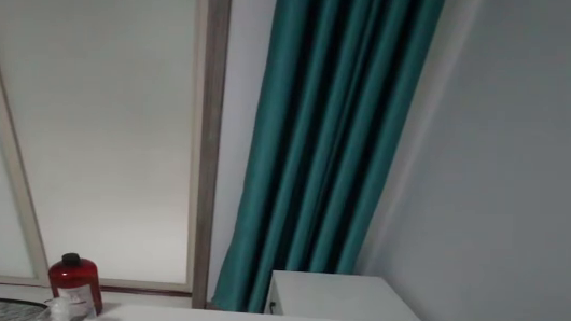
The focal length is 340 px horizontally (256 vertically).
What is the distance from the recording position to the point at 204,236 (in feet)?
4.488

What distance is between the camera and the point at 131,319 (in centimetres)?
46.4

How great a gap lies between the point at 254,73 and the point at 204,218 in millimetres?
702

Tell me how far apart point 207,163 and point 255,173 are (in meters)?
0.203

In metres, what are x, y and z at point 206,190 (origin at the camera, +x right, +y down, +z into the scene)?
(-0.300, 0.142, 1.301)

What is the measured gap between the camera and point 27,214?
135.4cm

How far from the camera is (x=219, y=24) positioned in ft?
3.799

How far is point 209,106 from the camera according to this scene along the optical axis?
3.936 feet

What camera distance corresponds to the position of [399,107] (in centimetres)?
116.9

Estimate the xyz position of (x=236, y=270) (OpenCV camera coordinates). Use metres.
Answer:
(-0.181, 0.580, 1.286)

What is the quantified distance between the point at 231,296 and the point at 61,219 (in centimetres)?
105.3

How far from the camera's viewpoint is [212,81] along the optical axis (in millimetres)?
1205

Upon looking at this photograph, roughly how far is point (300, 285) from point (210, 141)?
2.428ft

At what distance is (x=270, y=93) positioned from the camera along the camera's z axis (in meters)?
1.111

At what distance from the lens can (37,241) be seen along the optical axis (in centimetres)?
143.0

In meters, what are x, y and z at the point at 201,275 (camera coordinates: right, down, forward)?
(-0.362, 0.674, 1.402)
